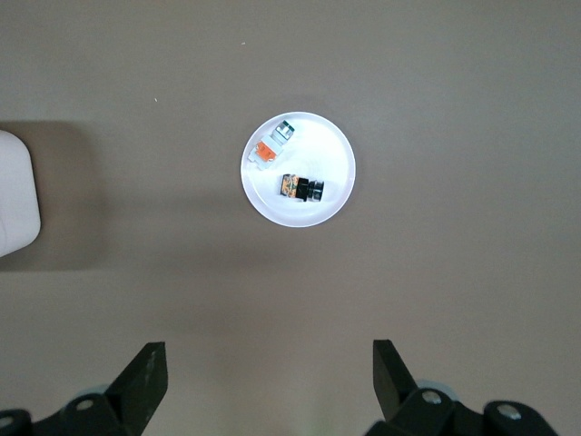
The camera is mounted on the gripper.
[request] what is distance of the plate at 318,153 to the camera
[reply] Estimated at 57 cm.
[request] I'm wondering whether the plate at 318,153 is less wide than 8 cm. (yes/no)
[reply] No.
